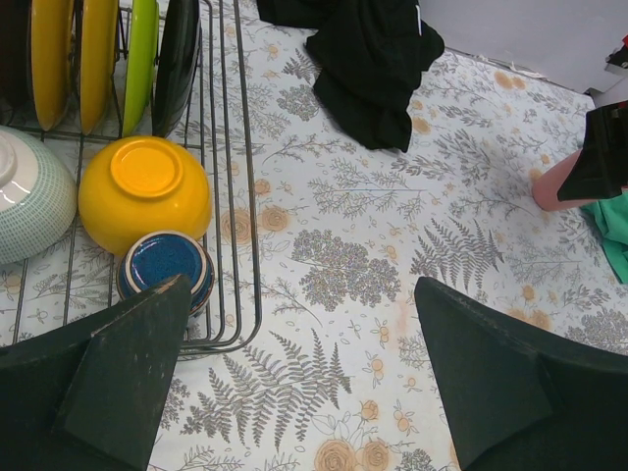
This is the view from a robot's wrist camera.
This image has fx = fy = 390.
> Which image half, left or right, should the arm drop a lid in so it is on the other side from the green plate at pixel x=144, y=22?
Right.
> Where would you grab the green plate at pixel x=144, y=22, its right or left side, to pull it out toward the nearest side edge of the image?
Left.
